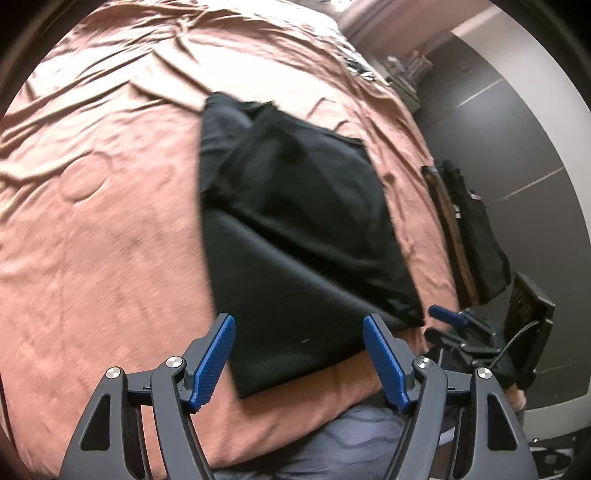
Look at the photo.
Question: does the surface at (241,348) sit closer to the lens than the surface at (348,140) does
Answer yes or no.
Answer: yes

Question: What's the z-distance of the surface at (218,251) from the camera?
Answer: approx. 16.3cm

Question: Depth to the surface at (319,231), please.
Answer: approx. 22.1cm

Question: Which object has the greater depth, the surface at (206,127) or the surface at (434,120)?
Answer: the surface at (434,120)

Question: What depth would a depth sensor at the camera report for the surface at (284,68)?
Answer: approx. 33.7cm

